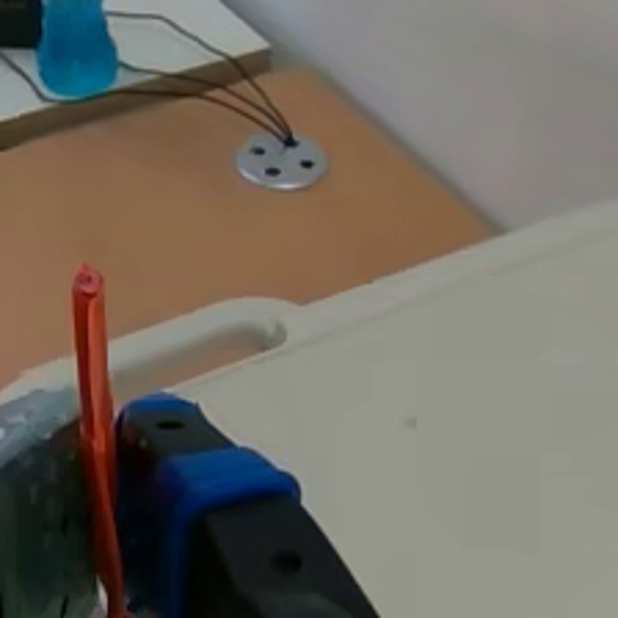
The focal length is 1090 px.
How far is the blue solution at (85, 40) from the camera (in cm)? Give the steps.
Actual size ~ 5.8 cm
Edge pixels: (42, 40), (111, 40)
Apparent size = 111 - 42 = 69 px
Distance = focal length * actual size / apparent size = 1090 * 5.8 / 69 = 91.6 cm
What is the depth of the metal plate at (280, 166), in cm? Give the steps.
Actual size ~ 7.3 cm
Edge pixels: (235, 156), (326, 168)
Apparent size = sqrt((326 - 235)**2 + (168 - 156)**2) = 92 px
Distance = focal length * actual size / apparent size = 1090 * 7.3 / 92 = 86.5 cm
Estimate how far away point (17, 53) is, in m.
0.956
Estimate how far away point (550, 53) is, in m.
0.719
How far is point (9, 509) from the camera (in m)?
0.105
